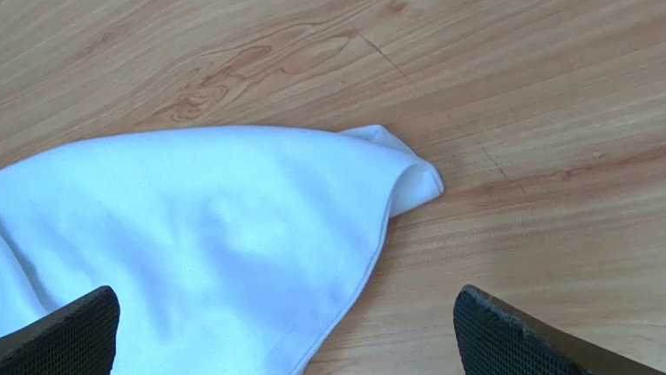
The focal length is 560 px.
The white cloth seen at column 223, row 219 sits 18 centimeters from the gripper's fingertips.
